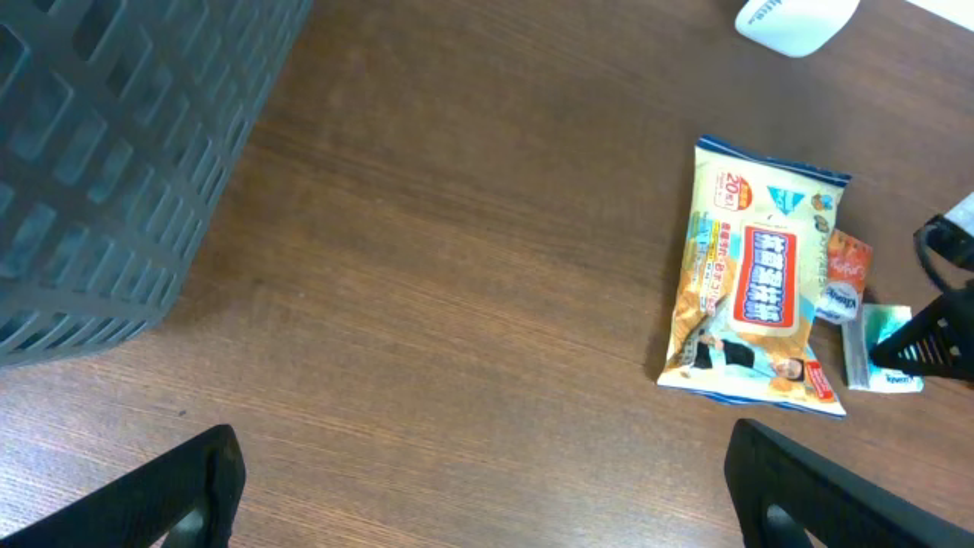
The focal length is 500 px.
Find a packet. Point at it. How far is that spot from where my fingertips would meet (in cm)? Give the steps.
Where the fingertips would meet: pixel (482, 450), depth ~ 9.5 cm
Packet: pixel (766, 200), depth ~ 41.1 cm
Forward = object depth - fingertip depth = 41.1 - 9.5 = 31.6 cm
Right of the fingertips ~ 23.4 cm
Down from the fingertips ~ -9.6 cm
Distance = sqrt(forward**2 + right**2 + down**2) = sqrt(31.6**2 + 23.4**2 + (-9.6)**2) = 40.5 cm
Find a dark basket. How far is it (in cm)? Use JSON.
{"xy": [137, 76], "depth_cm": 18.6}
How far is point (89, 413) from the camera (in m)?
0.314
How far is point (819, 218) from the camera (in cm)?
42.0
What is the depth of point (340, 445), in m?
0.342
